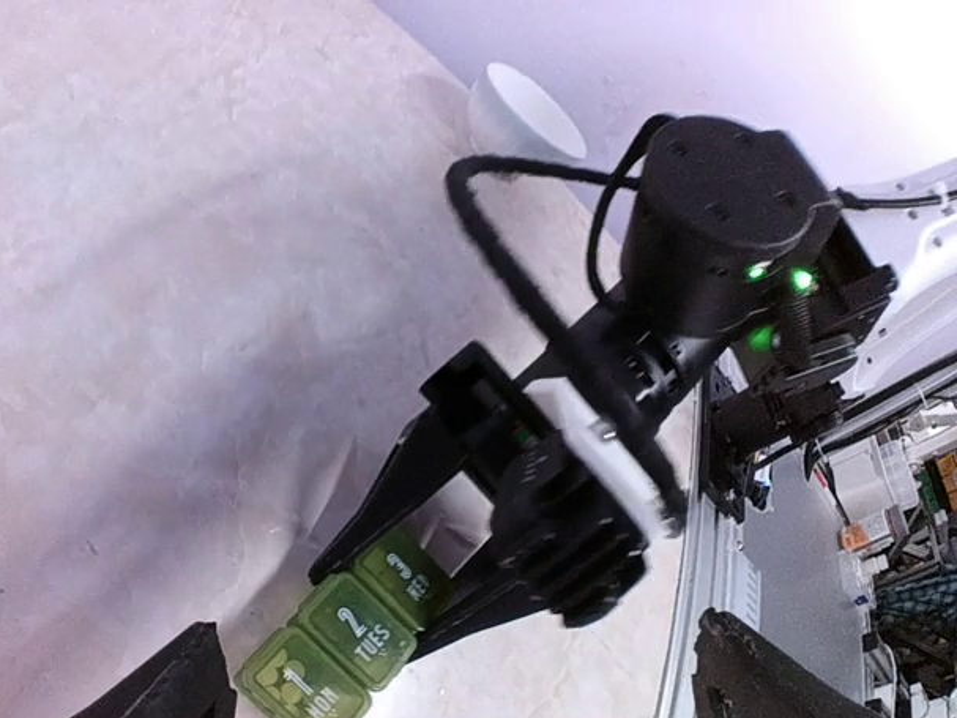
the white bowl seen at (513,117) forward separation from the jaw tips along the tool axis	39.4cm.
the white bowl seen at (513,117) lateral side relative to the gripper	Right.
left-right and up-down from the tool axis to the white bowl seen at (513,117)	Right by 4.7cm and up by 9.4cm.
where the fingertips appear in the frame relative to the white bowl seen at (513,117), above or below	Below.
